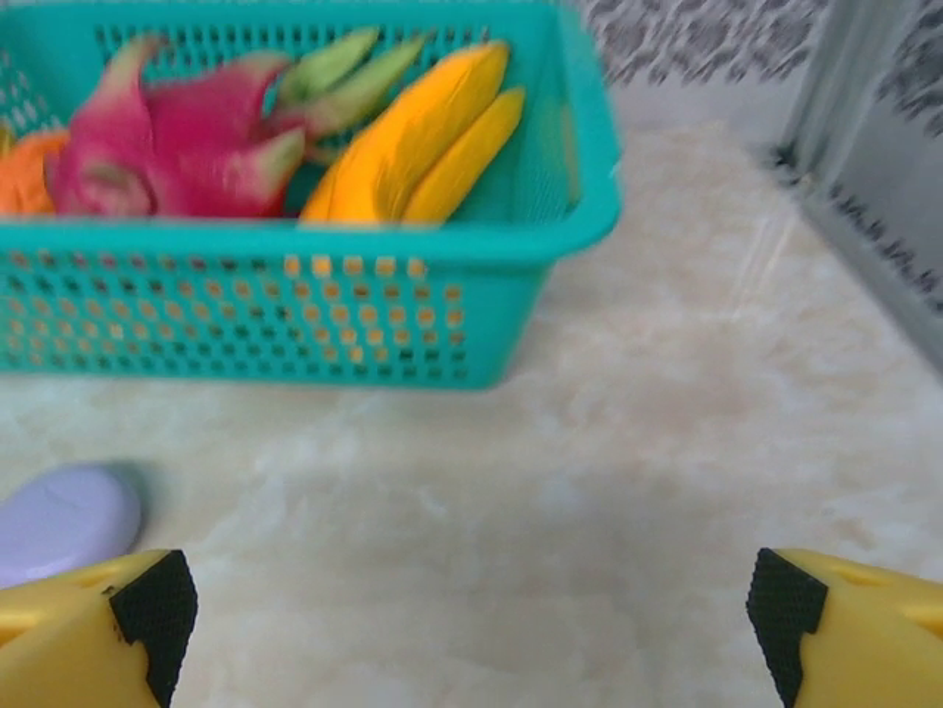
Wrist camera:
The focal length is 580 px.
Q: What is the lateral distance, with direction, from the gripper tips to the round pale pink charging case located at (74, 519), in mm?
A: 139 millimeters left
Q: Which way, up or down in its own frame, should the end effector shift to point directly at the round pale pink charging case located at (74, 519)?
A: down
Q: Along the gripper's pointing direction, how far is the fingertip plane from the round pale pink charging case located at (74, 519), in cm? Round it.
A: 9 centimeters
